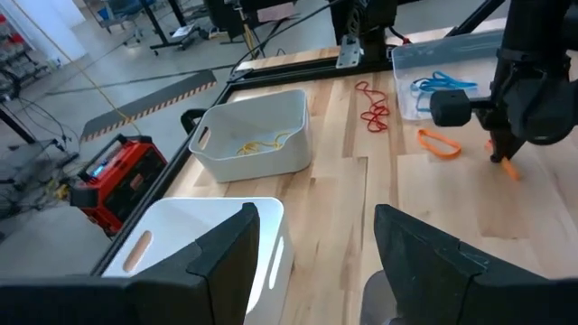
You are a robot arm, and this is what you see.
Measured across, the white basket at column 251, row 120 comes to 20 centimetres.
